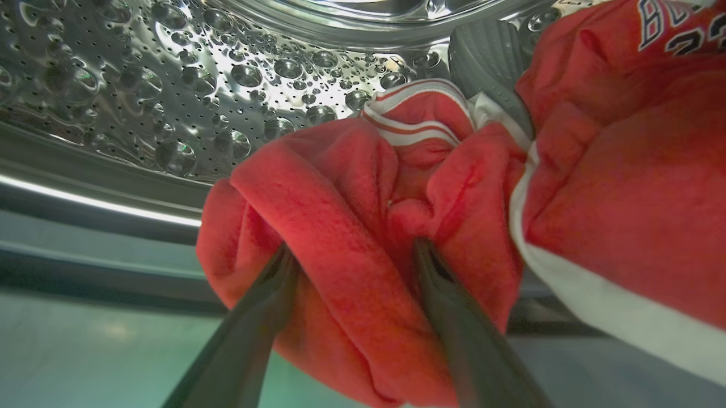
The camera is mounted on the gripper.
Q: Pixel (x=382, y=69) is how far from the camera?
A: 263 mm
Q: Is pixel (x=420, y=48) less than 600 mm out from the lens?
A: Yes
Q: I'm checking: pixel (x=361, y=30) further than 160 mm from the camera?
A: Yes
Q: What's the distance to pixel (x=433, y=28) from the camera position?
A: 256 mm
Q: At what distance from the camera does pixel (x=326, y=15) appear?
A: 257 mm
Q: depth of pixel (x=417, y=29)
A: 259 mm
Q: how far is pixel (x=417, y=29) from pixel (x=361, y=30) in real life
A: 53 mm
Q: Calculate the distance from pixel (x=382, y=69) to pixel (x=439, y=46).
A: 59 mm
